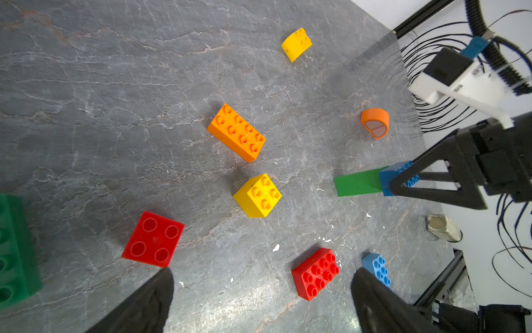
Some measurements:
Query: Ignore everything else; how wide is the flat red plate?
Result: Somewhere near 31 mm.
Query: From where the camera stands, is the flat red plate or the yellow lego cube closer?
Result: Pretty sure it's the flat red plate.
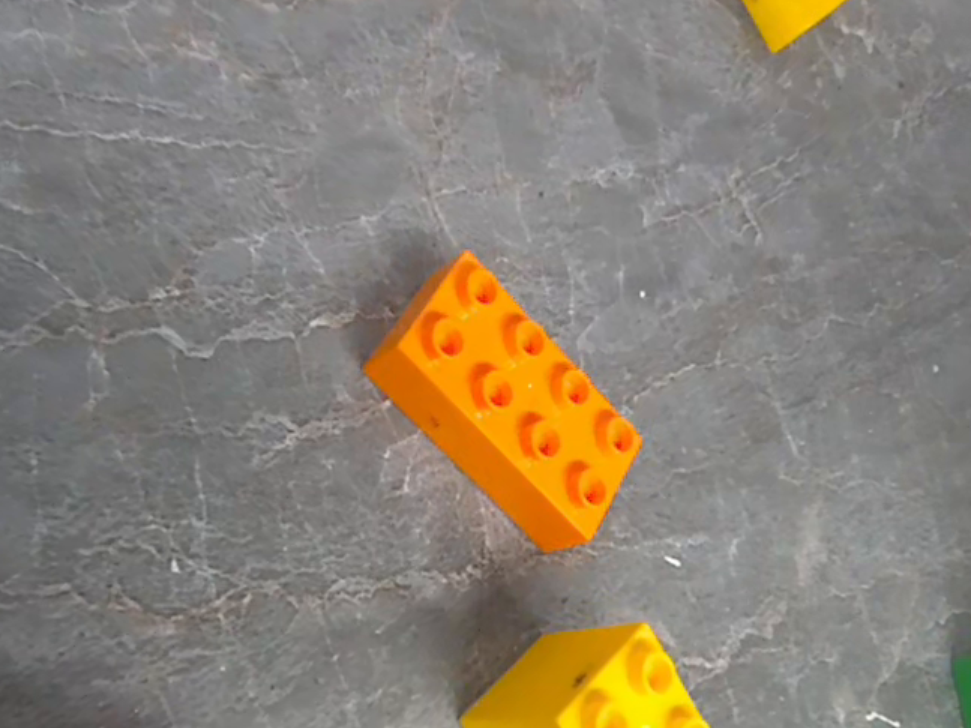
Query: Ignore everything else; how wide is the orange brick?
Result: Somewhere near 36 mm.
